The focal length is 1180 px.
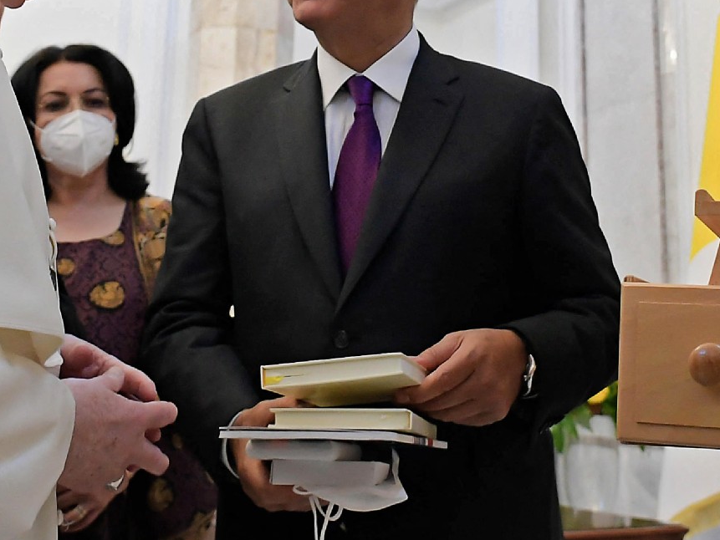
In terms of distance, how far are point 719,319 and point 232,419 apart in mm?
778

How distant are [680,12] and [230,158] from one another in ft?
13.4

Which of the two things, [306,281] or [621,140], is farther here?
[621,140]

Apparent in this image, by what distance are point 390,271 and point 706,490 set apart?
2.47 m

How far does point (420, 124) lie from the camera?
1915 millimetres

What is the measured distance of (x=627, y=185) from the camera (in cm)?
608

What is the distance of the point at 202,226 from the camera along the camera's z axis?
2000 mm

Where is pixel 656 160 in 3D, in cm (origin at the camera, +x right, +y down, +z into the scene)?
(149, -55, 584)

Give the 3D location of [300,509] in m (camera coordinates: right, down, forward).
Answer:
(-0.08, 0.33, 1.66)

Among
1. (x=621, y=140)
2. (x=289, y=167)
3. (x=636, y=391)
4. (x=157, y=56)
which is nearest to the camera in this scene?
(x=636, y=391)

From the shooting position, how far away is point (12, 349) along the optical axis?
136cm

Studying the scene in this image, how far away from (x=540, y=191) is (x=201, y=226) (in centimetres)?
57

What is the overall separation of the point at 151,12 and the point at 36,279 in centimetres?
640

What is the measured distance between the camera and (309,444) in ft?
4.90

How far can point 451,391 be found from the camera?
1580mm

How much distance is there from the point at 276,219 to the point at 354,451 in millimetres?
514

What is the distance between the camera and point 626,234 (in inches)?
239

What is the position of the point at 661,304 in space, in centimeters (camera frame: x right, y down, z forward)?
(32, 4, 125)

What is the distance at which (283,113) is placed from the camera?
2009 mm

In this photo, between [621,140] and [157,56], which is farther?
[157,56]

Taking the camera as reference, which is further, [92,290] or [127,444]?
[92,290]

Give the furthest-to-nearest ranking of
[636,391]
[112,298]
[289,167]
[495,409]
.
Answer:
[112,298]
[289,167]
[495,409]
[636,391]

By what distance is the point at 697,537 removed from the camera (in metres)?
5.32
